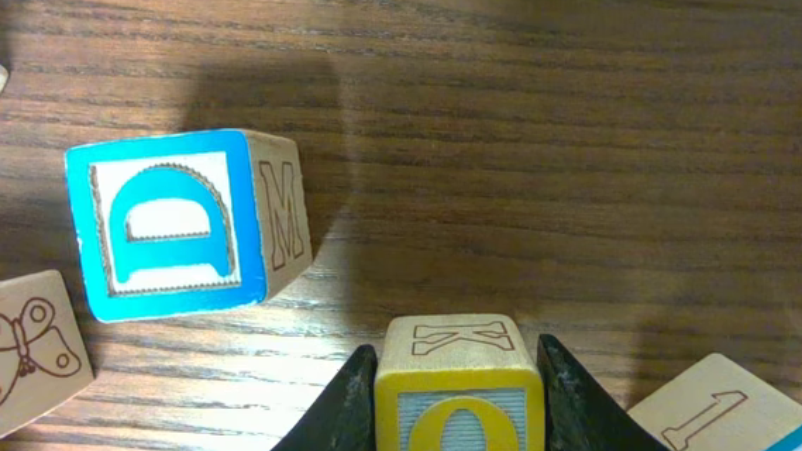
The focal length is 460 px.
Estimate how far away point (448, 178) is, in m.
0.107
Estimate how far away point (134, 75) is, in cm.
10.2
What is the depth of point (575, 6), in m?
0.104
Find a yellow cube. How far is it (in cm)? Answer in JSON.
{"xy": [458, 381], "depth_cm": 7.6}
